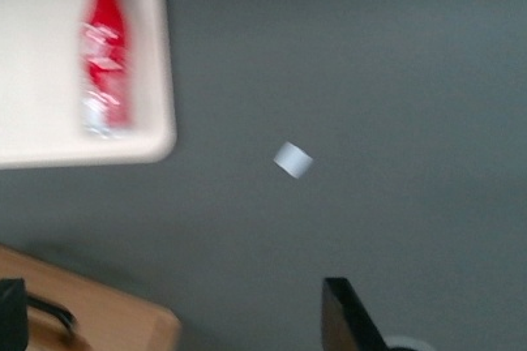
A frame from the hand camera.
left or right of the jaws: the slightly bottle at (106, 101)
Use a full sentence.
To reach the slightly bottle at (106, 101), the hand has to go left.
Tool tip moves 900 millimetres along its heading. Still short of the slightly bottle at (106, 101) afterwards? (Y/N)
N
